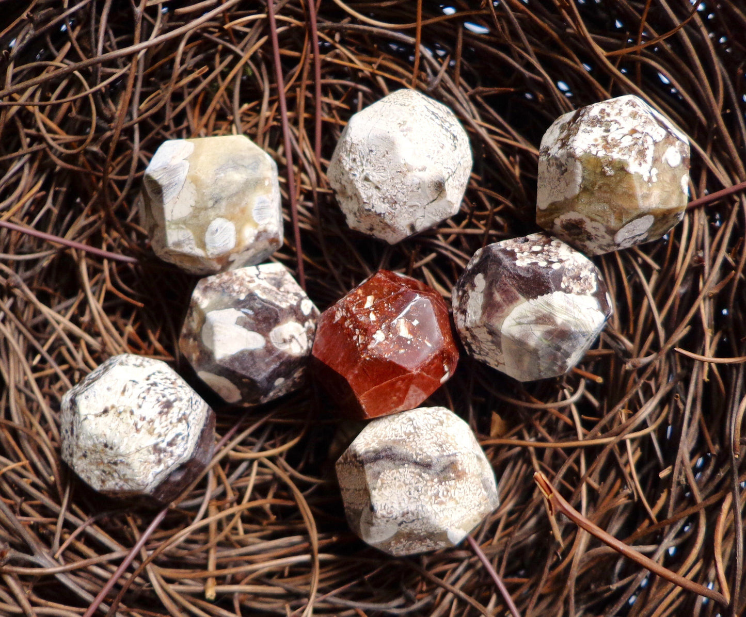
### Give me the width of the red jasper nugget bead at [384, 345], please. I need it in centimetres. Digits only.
1.9

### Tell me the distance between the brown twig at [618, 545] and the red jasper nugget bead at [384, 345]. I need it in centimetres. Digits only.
3.7

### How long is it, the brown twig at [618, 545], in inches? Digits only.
1.1

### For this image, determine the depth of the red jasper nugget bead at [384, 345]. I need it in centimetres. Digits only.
10.1

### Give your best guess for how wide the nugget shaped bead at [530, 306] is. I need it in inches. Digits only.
0.8

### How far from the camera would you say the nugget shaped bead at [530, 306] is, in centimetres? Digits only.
9.9

